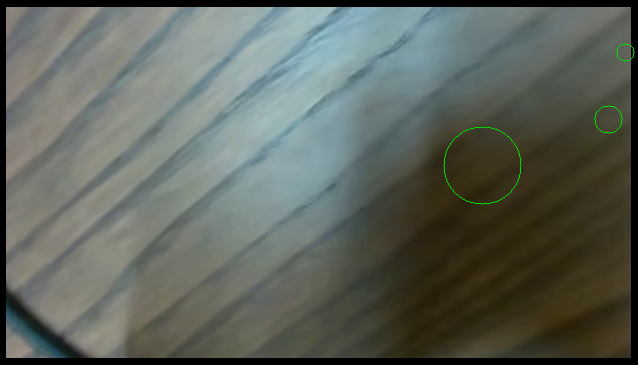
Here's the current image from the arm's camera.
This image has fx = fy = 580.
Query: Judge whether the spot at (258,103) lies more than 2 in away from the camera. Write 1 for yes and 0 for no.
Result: 1
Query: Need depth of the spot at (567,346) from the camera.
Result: around 4.0 in
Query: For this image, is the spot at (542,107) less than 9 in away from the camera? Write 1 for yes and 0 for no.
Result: 1
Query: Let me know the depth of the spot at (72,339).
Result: around 4.8 in
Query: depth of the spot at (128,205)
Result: around 4.6 in
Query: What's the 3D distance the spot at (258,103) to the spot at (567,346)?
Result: around 2.9 in
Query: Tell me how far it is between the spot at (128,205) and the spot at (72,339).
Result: around 1.3 in
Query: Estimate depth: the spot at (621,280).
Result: around 3.9 in
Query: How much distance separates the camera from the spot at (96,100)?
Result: around 4.6 in
